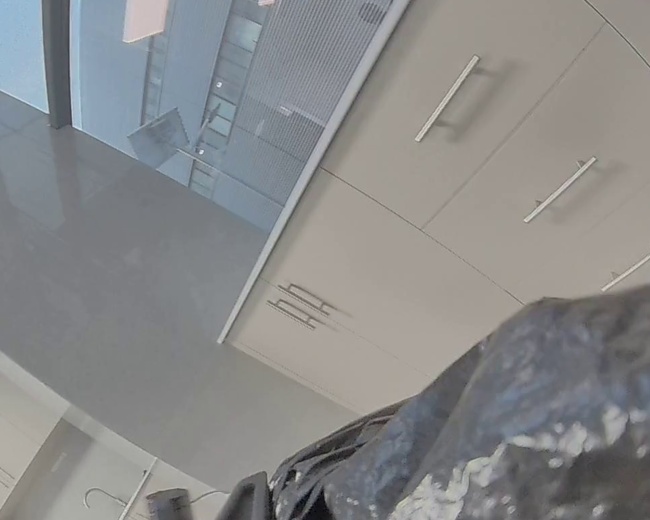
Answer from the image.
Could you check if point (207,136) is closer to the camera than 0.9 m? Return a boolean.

False

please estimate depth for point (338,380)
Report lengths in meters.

1.077 m

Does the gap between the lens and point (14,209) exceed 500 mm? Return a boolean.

True

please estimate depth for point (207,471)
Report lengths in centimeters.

87.3 cm

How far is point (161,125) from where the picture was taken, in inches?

50.8 in

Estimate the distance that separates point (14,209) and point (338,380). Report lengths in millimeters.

1385 mm

